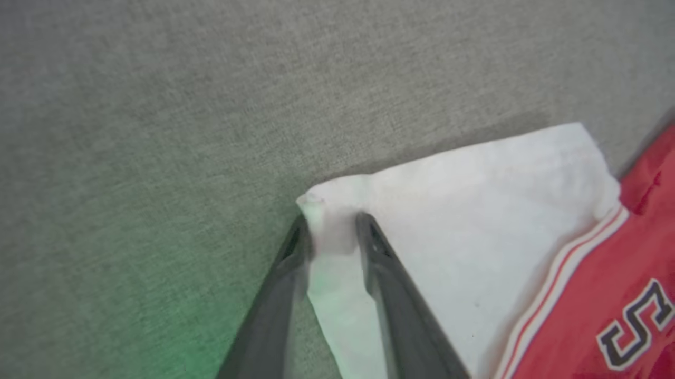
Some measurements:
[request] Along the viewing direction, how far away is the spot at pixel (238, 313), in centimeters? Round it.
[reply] 10 cm
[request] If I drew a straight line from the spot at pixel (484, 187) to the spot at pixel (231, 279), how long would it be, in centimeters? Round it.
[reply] 13 cm
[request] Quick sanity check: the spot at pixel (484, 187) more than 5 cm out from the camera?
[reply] Yes
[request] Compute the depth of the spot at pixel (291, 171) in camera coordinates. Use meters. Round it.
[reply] 0.11 m
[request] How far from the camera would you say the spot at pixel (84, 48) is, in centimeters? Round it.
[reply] 9 cm
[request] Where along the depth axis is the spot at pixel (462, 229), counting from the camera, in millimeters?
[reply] 126 mm
